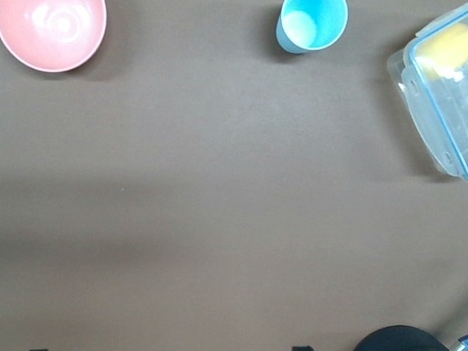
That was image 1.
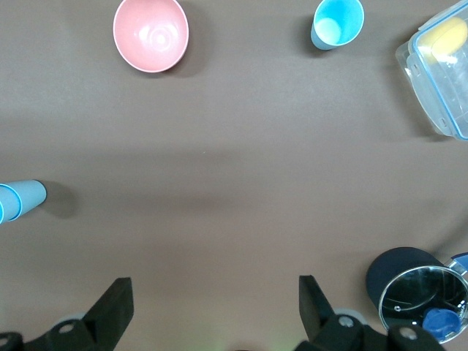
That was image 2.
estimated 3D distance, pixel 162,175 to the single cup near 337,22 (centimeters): 44.1
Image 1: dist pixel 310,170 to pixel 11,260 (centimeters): 44.8
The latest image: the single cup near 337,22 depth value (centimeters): 50.1
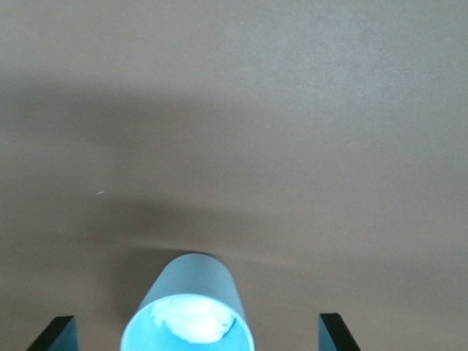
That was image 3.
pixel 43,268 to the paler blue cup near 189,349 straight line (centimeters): 12.6
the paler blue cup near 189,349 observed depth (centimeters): 28.1
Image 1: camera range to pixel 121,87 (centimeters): 55.2
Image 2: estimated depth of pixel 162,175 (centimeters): 59.5
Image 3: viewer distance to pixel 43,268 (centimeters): 30.7
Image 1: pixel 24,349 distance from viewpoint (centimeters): 57.6
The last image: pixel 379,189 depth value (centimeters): 29.9
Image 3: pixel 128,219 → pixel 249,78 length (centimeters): 13.4
